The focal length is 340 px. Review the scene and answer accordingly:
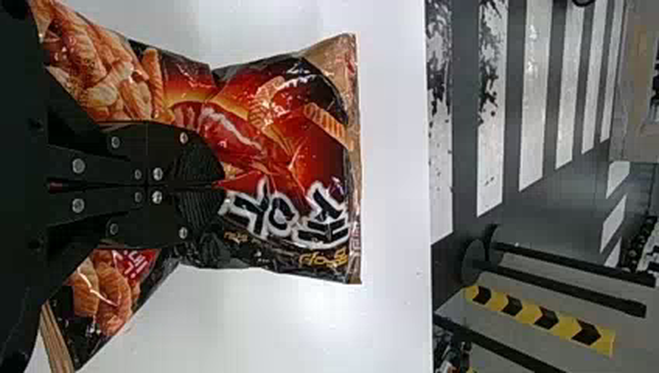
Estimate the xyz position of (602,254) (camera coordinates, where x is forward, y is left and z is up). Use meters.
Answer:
(5.613, -4.583, -1.166)

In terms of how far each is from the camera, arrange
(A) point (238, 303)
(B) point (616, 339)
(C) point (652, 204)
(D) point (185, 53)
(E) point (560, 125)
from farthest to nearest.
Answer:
(C) point (652, 204) → (E) point (560, 125) → (B) point (616, 339) → (A) point (238, 303) → (D) point (185, 53)

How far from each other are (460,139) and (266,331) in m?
1.940

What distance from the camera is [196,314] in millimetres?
278

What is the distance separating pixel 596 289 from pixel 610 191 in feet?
14.075

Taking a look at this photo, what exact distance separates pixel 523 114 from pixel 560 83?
0.907m

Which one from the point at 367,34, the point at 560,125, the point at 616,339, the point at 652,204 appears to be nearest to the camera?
the point at 367,34

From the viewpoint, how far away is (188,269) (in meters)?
0.269

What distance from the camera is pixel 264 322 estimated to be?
0.324 m

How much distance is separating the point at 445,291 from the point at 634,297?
117.1cm

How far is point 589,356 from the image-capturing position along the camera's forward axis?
179.3cm

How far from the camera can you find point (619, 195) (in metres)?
6.069

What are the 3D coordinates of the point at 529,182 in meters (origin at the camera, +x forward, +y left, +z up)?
(2.880, -1.715, 0.020)

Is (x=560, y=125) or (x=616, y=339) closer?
(x=616, y=339)

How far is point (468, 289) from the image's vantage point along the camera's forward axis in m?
2.278

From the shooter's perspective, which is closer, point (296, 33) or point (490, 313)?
point (296, 33)

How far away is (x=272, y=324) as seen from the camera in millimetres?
330

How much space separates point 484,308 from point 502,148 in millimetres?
1125

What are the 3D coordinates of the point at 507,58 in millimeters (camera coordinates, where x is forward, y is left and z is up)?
(2311, -1227, 876)

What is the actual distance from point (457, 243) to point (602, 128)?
3821 millimetres

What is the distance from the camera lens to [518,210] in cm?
279.5

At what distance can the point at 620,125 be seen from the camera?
4.998m
